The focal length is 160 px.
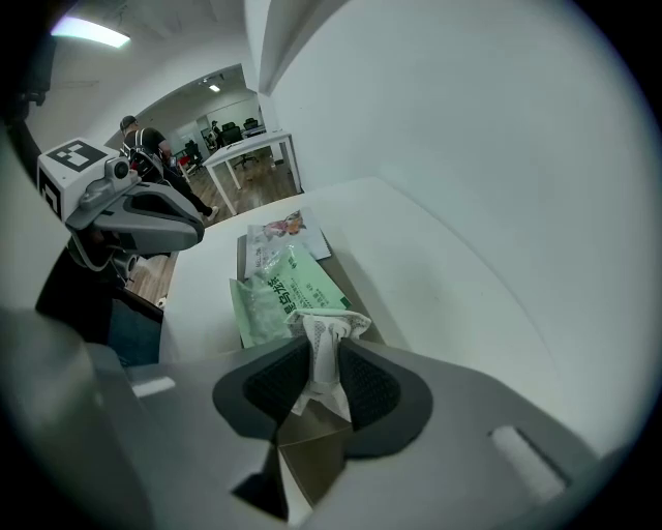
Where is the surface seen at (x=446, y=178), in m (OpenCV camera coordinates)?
(0.232, -0.162, 0.242)

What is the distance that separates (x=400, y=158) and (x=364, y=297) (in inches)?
13.97

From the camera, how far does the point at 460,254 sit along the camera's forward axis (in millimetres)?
235

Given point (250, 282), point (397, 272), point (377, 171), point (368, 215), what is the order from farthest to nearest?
point (377, 171) > point (368, 215) > point (397, 272) > point (250, 282)

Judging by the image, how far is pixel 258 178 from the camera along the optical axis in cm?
251.4

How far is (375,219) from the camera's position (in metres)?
0.31

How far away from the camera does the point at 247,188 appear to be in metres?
2.30

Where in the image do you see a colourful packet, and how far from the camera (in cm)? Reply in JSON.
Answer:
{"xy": [280, 230], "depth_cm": 19.1}

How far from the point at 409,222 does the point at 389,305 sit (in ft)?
0.63

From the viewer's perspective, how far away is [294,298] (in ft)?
0.45

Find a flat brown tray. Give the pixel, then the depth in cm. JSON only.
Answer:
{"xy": [333, 268], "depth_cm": 16.3}

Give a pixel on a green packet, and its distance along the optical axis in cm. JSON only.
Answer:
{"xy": [282, 295], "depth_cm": 13.9}

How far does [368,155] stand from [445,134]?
281 mm

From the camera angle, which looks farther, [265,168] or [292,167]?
[265,168]

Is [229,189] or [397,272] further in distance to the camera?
[229,189]

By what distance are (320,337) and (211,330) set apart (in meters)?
0.20

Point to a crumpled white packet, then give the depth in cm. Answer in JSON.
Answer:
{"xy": [326, 332], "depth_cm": 10.7}

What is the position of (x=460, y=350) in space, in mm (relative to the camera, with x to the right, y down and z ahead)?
(170, 113, 147)

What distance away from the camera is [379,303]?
0.669 ft

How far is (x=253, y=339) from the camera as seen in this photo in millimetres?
117

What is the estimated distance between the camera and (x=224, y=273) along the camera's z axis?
10.35 inches
